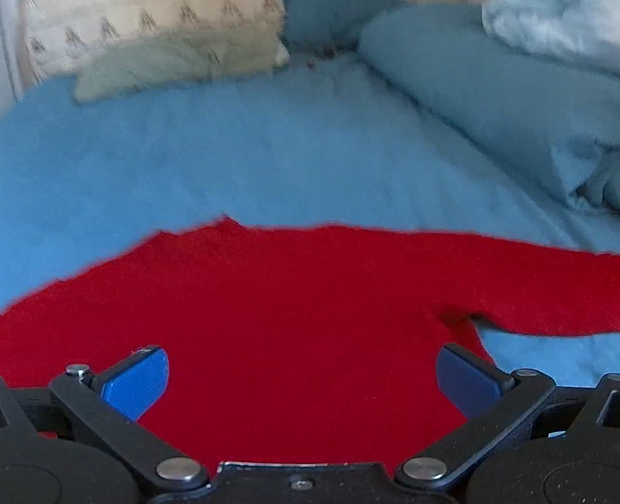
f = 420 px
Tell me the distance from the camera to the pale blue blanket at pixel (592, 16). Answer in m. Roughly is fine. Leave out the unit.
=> 0.46
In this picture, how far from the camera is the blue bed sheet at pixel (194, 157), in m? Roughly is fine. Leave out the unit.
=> 0.65
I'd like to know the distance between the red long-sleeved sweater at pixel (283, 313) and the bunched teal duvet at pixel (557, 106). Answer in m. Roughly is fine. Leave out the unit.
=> 0.48
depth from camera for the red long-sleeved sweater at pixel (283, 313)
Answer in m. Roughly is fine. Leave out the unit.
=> 0.36
